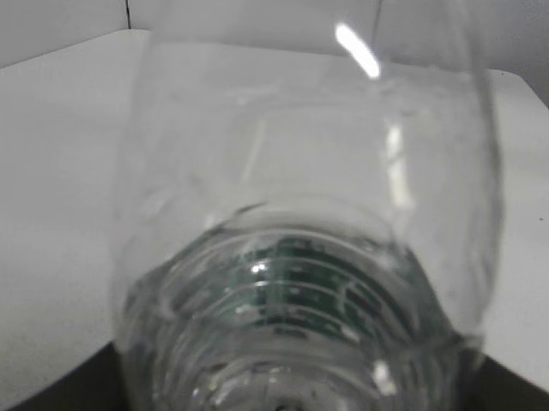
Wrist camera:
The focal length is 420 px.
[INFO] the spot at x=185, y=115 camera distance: 0.38 m.
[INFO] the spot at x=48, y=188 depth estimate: 0.27 m.
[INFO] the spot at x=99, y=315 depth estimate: 0.18 m.
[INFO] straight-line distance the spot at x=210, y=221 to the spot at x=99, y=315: 0.08 m.
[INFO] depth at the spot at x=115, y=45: 0.57 m.
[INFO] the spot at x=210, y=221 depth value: 0.25 m.
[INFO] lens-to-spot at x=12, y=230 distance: 0.23 m.
